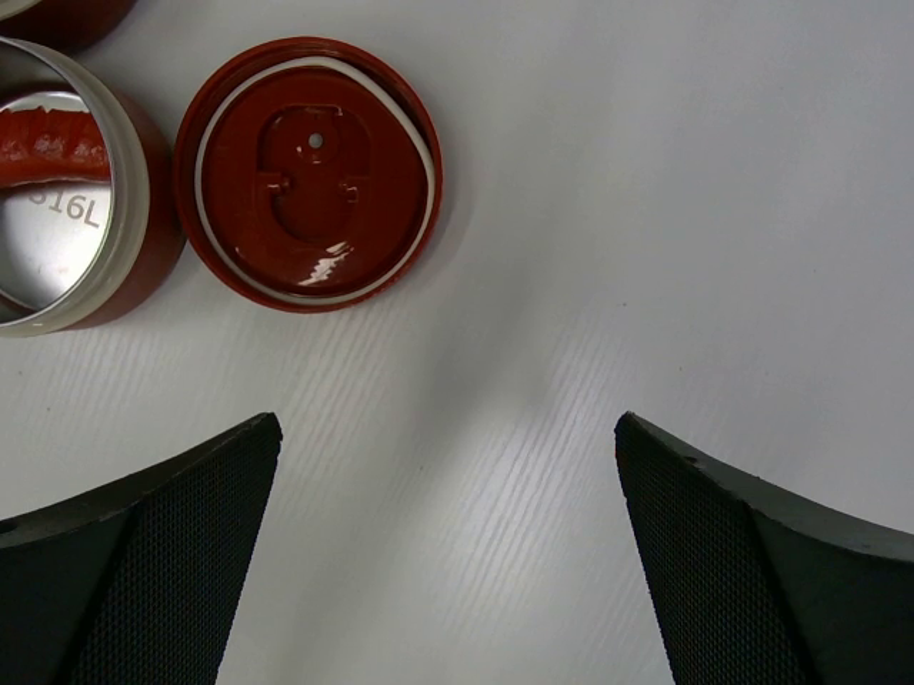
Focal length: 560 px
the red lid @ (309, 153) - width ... 11.5 centimetres
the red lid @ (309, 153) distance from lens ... 24.7 centimetres
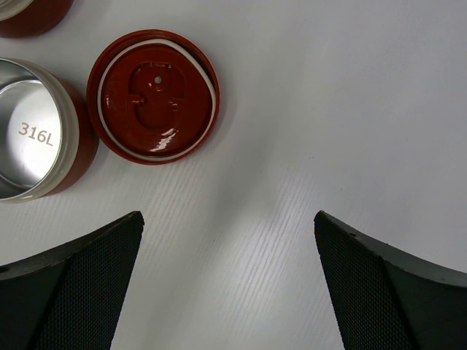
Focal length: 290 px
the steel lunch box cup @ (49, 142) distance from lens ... 25.9 centimetres
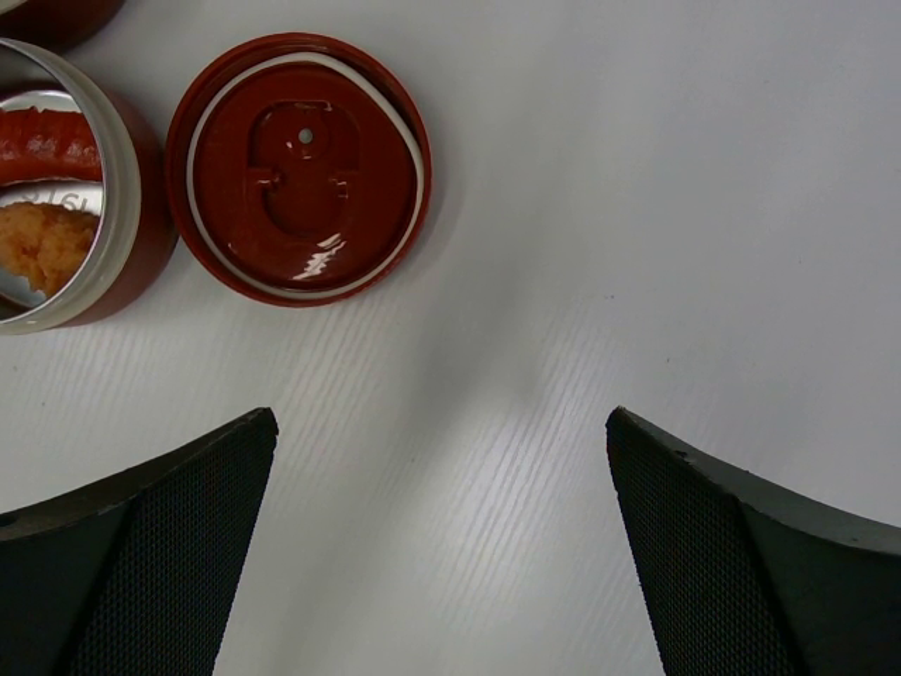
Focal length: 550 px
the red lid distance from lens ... 24.6 centimetres
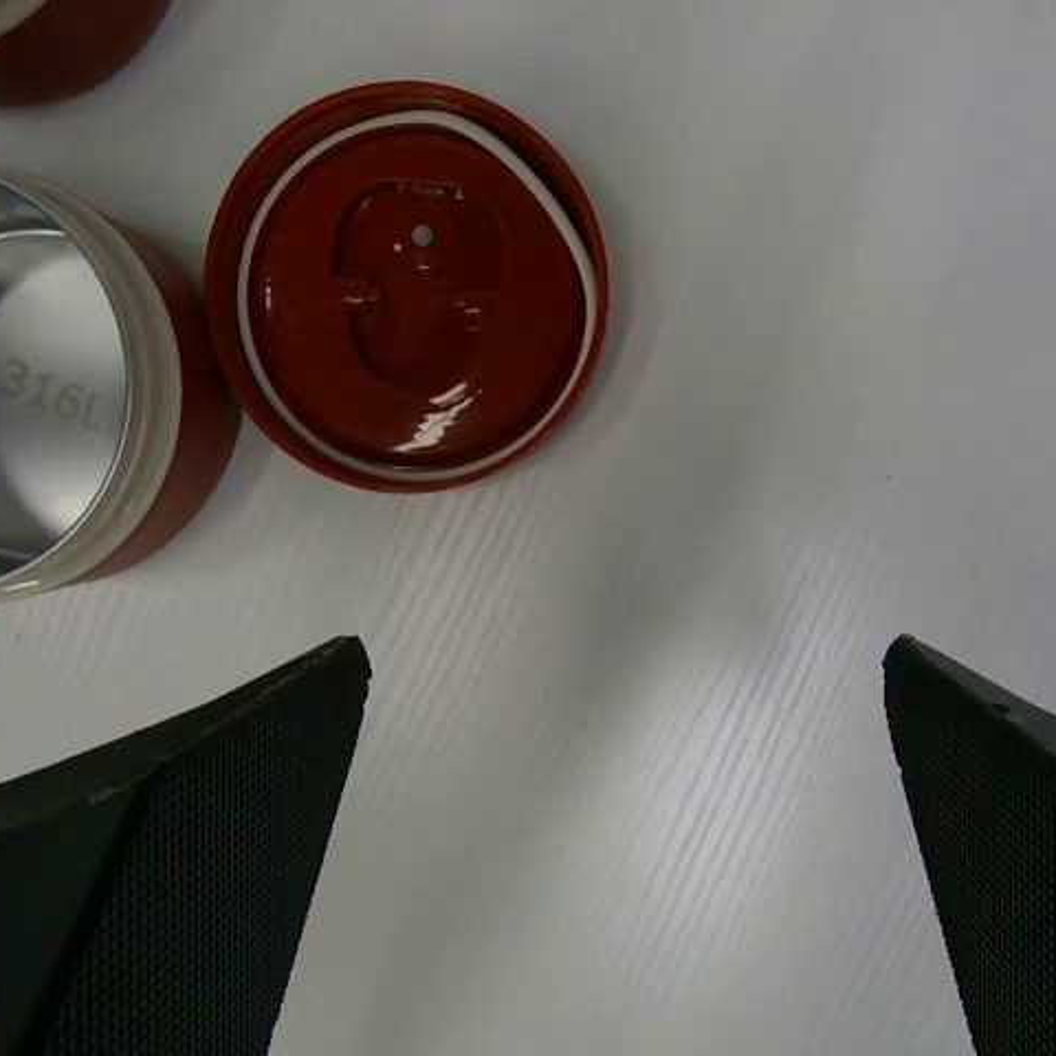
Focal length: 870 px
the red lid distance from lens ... 25.3 centimetres
